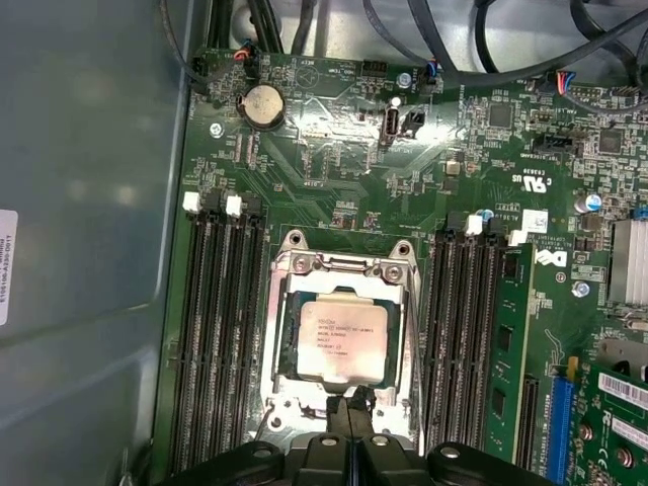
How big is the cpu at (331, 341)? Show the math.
Physical span ≈ 4.4 cm
Edge pixels: (298, 340), (387, 343)
Span in the image = √((387 − 298)² + (343 − 340)²) = 89 px
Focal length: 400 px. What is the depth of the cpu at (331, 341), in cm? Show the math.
Distance from the camera = focal length × physical span ÷ span in the image = 400 × 4.4 ÷ 89 = 19.8 cm
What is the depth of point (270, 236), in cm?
20.7
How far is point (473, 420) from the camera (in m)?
0.202
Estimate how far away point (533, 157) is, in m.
0.208
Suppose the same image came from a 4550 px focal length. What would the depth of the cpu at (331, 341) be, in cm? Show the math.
Distance from the camera = focal length × physical span ÷ span in the image = 4550 × 4.4 ÷ 89 = 224.9 cm
